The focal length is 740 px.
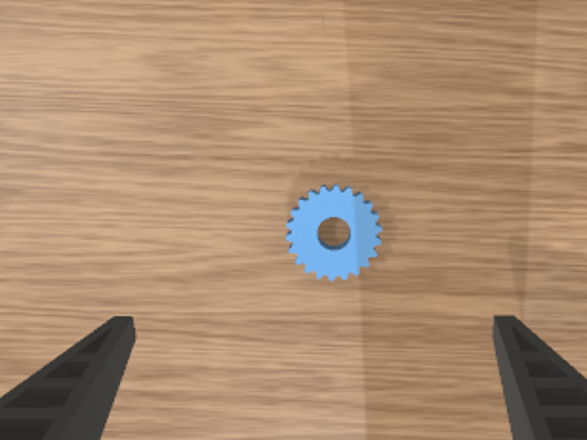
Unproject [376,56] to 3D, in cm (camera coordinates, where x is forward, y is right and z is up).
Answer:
(32.4, 3.7, 7.3)

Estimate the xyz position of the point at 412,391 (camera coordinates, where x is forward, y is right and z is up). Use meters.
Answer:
(0.341, 0.056, -0.080)

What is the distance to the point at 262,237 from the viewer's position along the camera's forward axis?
13.23 inches

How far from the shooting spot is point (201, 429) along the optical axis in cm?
34.8

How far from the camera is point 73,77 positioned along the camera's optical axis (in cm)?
33.2

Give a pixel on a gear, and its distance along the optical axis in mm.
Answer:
(344, 252), 320 mm

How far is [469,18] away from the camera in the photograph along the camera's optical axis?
1.050 ft

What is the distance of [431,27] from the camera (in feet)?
1.054

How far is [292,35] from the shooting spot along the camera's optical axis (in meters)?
0.325

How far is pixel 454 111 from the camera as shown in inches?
12.80

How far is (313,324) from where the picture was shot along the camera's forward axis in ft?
1.114
